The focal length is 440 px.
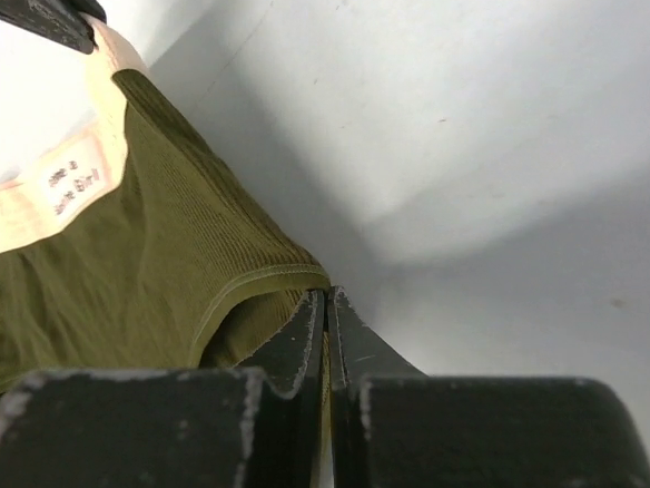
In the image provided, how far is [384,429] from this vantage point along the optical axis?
0.105ft

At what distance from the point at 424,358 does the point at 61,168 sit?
8.99 inches

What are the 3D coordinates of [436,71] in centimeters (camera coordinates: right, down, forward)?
(3.9, -6.0, 15.0)

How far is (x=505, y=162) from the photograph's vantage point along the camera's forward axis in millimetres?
144

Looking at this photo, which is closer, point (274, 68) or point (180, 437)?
point (180, 437)

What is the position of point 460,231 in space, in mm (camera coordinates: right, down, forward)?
(48, -5, 154)

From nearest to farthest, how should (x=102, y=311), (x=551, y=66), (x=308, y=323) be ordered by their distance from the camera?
(x=308, y=323) < (x=551, y=66) < (x=102, y=311)

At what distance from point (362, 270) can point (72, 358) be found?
0.197 meters

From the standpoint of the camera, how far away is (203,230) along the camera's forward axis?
18.8 cm

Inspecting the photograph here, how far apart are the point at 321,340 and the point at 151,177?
14.5 cm

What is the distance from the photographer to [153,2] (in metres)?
0.209

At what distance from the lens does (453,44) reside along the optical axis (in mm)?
146

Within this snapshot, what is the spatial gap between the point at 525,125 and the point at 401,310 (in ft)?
0.260

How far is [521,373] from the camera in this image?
0.495 ft

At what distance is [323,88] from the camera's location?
0.565 ft

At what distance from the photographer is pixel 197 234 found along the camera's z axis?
0.627 ft

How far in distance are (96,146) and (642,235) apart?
251mm

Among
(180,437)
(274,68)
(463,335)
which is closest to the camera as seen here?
(180,437)

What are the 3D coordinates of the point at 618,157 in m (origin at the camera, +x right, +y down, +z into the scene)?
(0.088, -0.026, 0.128)

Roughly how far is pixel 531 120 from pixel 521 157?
0.012 meters

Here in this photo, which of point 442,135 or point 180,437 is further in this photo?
point 442,135

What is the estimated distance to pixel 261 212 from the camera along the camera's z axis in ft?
0.578
